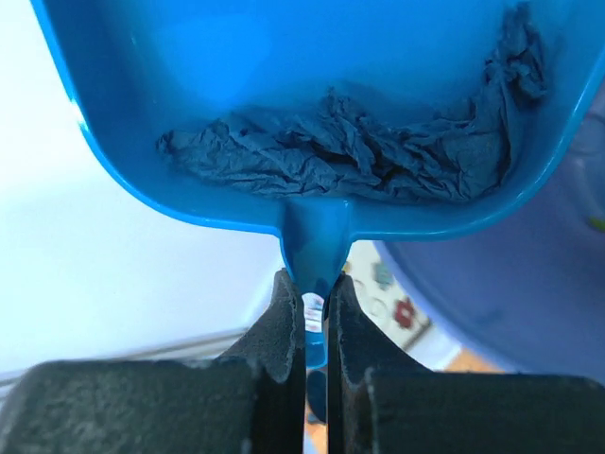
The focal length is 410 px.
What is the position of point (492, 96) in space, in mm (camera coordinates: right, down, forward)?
(50, -35, 105)

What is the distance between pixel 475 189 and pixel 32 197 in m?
0.446

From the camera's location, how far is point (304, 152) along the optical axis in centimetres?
11.7

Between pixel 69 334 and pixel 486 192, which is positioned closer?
pixel 486 192

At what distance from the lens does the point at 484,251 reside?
8.83 inches

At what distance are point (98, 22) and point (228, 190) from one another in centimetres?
5.1

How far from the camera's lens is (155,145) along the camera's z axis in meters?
0.116

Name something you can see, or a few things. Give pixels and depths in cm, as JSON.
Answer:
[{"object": "crumpled dark blue paper scrap", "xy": [340, 156], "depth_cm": 11.7}, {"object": "blue dustpan", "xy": [332, 77], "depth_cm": 10.9}, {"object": "bin", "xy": [530, 303], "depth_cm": 20.2}]

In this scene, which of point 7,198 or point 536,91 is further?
point 7,198

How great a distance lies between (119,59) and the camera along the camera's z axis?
10.2 centimetres

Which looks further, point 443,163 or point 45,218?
point 45,218

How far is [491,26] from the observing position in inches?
3.93

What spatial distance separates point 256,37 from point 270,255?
0.584 metres

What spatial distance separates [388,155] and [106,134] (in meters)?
0.072

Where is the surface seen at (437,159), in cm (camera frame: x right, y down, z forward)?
(3.8, -1.9, 11.3)

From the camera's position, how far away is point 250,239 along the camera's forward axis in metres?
0.627

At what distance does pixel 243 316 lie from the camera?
769 millimetres

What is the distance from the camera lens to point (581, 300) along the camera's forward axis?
20.8 cm
